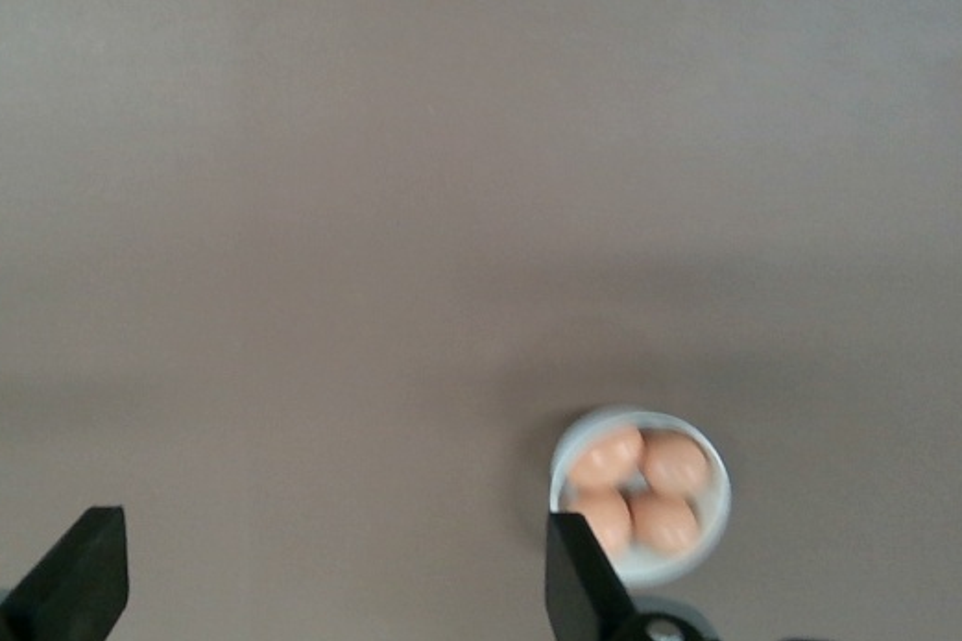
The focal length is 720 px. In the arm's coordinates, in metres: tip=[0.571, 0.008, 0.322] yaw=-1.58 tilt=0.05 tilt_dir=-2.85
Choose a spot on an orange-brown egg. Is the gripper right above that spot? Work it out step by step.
Orange-brown egg: at (667, 527)
Going straight down, the gripper lands at: (362, 276)
Gap right in the image: about 0.200 m
Gap up in the image: about -0.165 m
Image right, in the arm's axes = (cos(yaw), sin(yaw)) = (cos(-1.58), sin(-1.58)) = (-0.009, -1.000)
Image up, in the arm's axes = (-sin(yaw), cos(yaw)) = (1.000, -0.009)
Move = gap right * image right + gap up * image up = 0.200 * (-0.009, -1.000) + (-0.165) * (1.000, -0.009) = (-0.167, -0.199) m
New position = tip + move = (0.571, 0.008) + (-0.167, -0.199) = (0.404, -0.191) m
Distance to move = sqrt((-0.167)^2 + (-0.199)^2) = 0.260 m
Lined up (within 0.02 m)? 0.260 >= 0.02, so no
